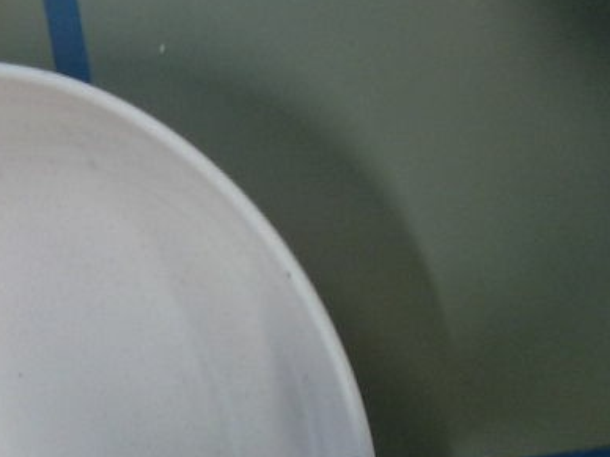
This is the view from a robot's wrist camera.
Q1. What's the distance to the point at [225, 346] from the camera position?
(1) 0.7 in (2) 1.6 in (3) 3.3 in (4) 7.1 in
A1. 4

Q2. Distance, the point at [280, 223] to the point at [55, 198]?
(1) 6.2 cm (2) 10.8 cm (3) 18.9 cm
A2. 1

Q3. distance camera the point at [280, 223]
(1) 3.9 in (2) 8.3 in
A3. 2

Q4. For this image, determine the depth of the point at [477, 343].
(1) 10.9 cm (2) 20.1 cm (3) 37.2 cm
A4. 2

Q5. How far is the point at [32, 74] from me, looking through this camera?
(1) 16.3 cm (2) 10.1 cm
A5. 1

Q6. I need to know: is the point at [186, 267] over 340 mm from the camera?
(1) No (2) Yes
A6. 1

